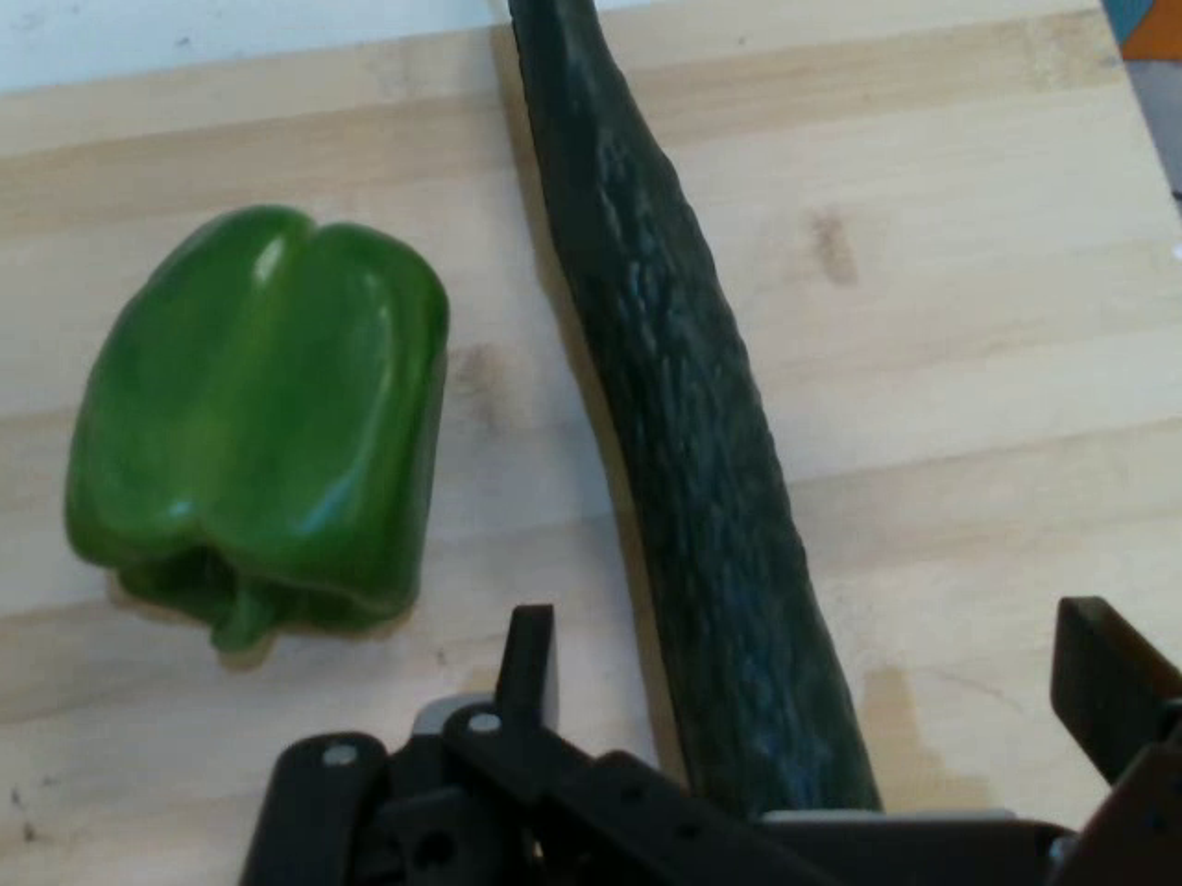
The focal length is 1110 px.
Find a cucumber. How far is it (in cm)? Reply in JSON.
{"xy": [769, 737], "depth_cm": 21.7}
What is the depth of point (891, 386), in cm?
28.2
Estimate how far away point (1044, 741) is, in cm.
25.7
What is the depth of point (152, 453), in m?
0.205
